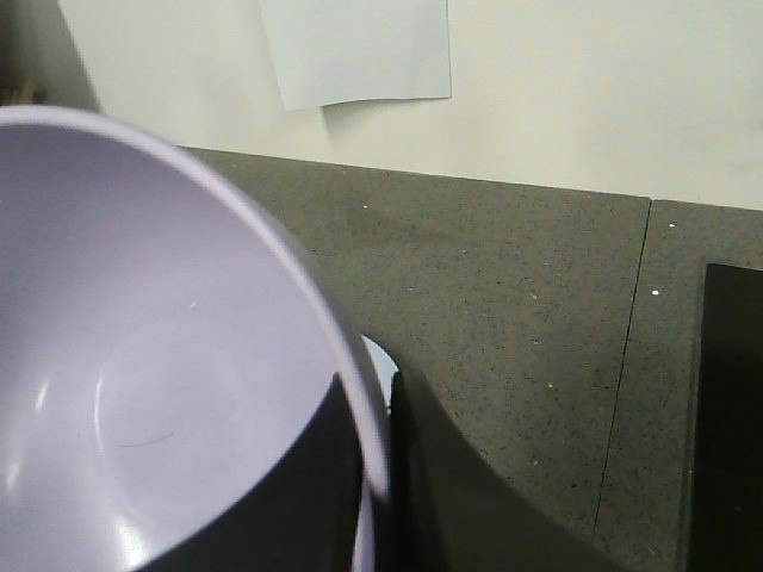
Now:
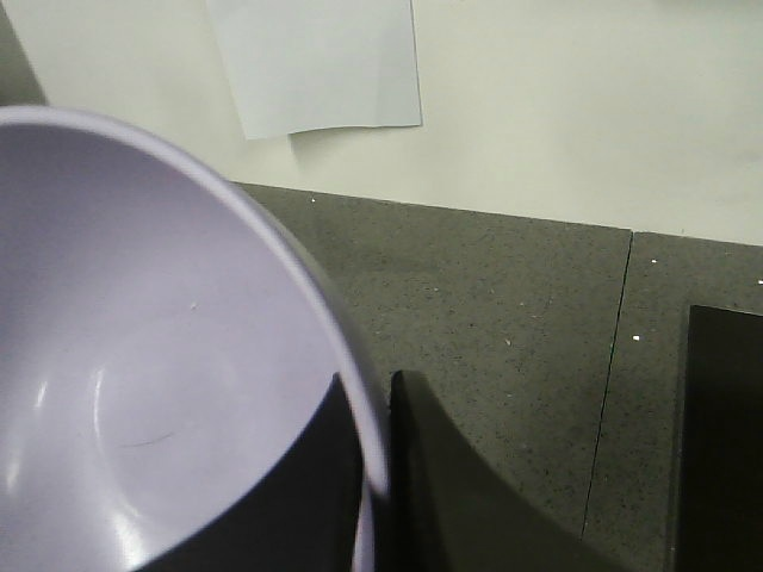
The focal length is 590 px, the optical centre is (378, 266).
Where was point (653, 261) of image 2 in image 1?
[671, 225]
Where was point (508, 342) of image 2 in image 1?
[534, 297]
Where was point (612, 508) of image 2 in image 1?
[633, 438]
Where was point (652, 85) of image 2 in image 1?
[673, 55]
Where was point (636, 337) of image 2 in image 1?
[655, 292]
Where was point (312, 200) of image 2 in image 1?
[343, 173]
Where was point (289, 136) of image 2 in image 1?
[321, 108]
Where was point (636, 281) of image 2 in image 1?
[654, 243]
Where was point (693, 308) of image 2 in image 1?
[709, 266]
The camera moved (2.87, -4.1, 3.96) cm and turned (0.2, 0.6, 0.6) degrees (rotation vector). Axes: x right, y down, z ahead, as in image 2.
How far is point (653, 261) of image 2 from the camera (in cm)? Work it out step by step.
In image 1: (671, 225)
Lens distortion: small
Corrected for the turn = (671, 225) rotated by (-0.2, -0.6, -0.6) degrees = (663, 224)
Shift in y = 224 - 261 = -37 px
Pixels from centre = 224 - 266 = -42 px
Depth = (focal length * move down - pixels from centre * move ahead) / shift = (590 * (-4.1) - (-42) * 3.96) / (-37) = (-2419 - (-166.32)) / (-37) = -2252.68 / (-37) = 60.9 cm
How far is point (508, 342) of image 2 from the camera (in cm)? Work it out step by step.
In image 1: (534, 297)
Lens distortion: small
Corrected for the turn = (534, 297) rotated by (-0.2, -0.6, -0.6) degrees = (528, 297)
Shift in y = 297 - 342 = -45 px
Pixels from centre = 297 - 266 = 31 px
Depth = (focal length * move down - pixels from centre * move ahead) / shift = (590 * (-4.1) - 31 * 3.96) / (-45) = (-2419 - 122.76) / (-45) = -2541.76 / (-45) = 56.5 cm
